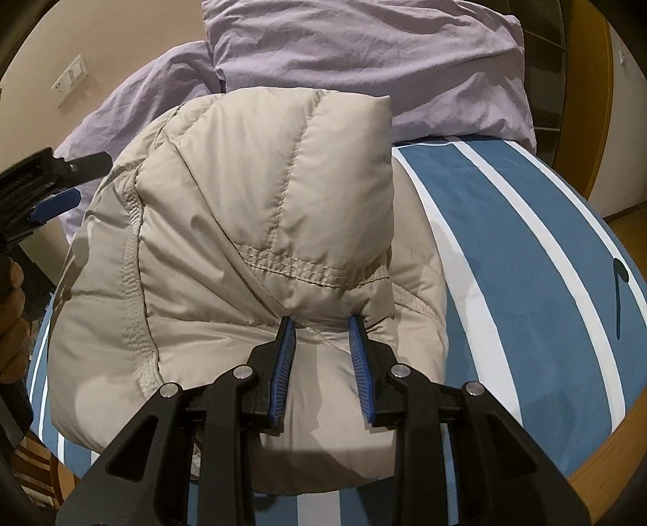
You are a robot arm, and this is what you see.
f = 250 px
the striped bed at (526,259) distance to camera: 0.18 metres
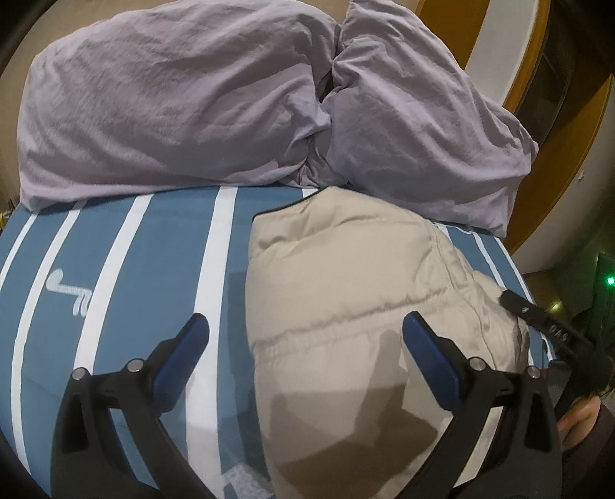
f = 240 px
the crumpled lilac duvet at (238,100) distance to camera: 0.25 metres
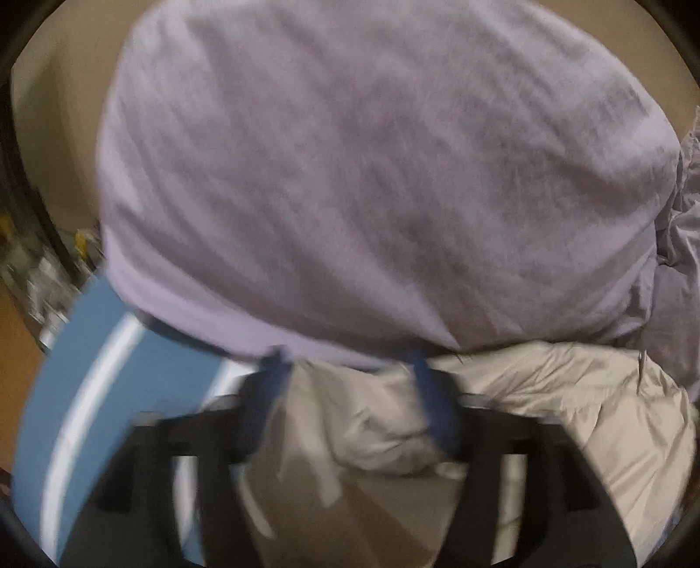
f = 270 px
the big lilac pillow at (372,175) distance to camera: 0.13 metres
